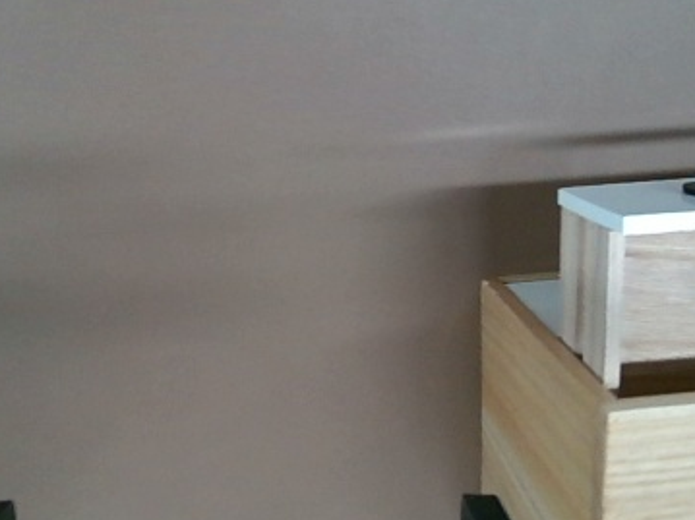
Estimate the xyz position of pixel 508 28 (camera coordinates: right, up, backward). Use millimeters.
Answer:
(110, 160, -517)

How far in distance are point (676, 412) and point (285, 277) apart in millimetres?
274

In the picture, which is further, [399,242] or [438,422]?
[438,422]

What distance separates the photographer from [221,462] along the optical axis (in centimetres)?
58.7

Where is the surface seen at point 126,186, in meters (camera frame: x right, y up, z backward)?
(-0.154, 0.051, -0.513)

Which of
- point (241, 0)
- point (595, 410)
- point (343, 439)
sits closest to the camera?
point (595, 410)

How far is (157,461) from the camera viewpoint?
1.900ft

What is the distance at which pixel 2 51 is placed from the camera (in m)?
0.474

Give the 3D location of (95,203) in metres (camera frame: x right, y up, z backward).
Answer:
(-0.177, 0.039, -0.513)

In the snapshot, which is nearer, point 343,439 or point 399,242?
point 399,242

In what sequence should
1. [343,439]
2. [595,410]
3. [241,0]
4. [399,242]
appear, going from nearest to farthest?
[595,410] < [241,0] < [399,242] < [343,439]

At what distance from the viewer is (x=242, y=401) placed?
57.4cm

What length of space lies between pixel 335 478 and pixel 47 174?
1.055 feet

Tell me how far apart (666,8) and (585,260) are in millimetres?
228

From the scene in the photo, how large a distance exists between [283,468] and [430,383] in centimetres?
13.4

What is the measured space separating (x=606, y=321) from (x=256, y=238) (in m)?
0.248

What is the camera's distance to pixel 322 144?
52.3cm

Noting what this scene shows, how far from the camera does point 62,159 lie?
50.1 centimetres

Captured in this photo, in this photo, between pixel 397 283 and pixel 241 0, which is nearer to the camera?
pixel 241 0

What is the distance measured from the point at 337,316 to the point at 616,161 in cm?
23.2

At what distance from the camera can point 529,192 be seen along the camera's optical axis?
1.821ft

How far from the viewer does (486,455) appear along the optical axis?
0.601 meters

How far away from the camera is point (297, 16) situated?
0.495 meters
